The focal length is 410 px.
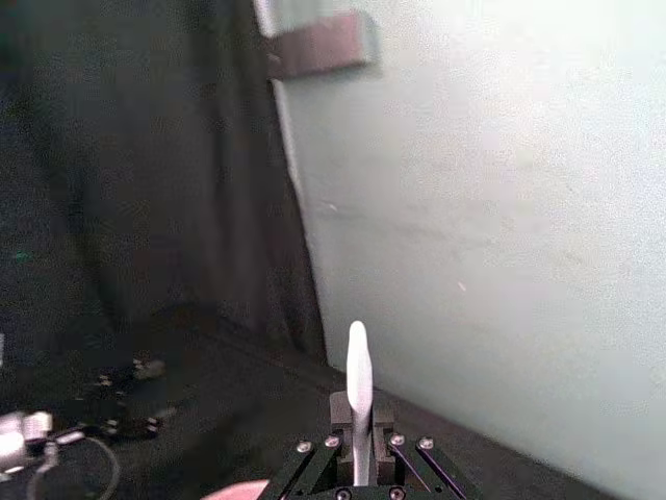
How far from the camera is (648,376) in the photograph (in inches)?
25.43

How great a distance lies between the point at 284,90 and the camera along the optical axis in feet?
3.056

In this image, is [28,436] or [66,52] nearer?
[28,436]

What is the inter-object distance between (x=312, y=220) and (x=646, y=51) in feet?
2.328

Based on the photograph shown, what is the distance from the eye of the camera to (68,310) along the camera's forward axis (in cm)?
85.8

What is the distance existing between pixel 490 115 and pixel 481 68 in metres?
0.074

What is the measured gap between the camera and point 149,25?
0.791 m

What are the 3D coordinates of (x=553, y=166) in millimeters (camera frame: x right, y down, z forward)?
(340, -130, 627)

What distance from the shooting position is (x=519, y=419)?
0.840 metres

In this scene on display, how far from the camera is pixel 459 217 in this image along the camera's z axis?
764 millimetres

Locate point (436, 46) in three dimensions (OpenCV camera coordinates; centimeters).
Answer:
(17.2, -33.8, 67.3)

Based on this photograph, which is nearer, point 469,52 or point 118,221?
point 469,52

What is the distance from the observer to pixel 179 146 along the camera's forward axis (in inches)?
35.02

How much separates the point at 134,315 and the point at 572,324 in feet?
2.984

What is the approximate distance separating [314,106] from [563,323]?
25.55 inches

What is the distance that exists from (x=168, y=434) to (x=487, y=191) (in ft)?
2.109

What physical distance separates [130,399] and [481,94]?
30.17 inches

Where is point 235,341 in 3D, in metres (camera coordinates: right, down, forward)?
(-0.190, 0.177, 0.803)

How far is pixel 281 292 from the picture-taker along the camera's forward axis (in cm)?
108.7

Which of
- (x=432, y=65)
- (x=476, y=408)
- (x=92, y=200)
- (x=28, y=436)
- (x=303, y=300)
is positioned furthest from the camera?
(x=303, y=300)

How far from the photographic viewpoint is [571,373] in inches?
28.64

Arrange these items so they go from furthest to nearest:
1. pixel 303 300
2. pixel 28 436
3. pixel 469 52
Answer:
pixel 303 300 > pixel 469 52 > pixel 28 436

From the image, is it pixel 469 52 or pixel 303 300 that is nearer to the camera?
pixel 469 52
